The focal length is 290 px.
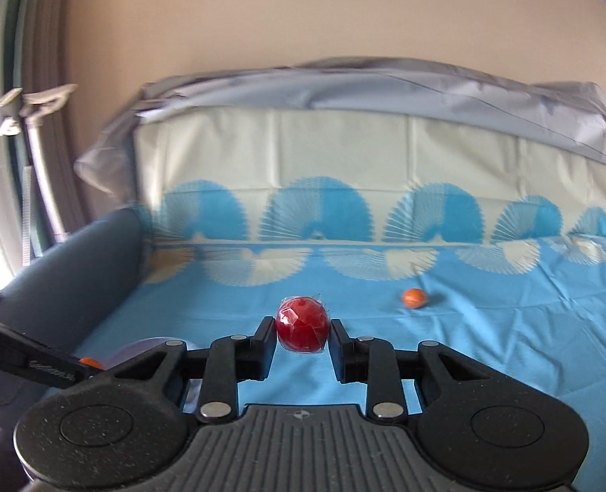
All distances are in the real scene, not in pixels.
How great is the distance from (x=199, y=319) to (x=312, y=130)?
18.08 inches

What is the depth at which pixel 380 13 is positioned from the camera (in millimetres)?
604

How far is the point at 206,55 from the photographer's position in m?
0.698

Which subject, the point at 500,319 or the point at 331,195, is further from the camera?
the point at 331,195

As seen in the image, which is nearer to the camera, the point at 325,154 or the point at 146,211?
the point at 325,154

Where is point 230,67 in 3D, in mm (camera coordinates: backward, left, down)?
(-709, 208, -514)

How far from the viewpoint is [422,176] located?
613 millimetres

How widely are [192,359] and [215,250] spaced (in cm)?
63.4

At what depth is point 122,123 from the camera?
2.071 ft

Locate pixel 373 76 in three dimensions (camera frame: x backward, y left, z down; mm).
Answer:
(-565, -157, -381)

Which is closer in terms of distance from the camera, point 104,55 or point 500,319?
point 500,319

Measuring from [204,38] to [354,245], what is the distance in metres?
0.746

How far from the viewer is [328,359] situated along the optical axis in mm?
383

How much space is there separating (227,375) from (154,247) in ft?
2.354

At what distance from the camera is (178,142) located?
651 mm

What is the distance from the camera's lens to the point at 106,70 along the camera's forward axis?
0.723 m

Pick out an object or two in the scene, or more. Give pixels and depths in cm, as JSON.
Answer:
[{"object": "red fruit", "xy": [303, 324], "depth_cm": 12.2}]

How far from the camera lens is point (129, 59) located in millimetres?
709
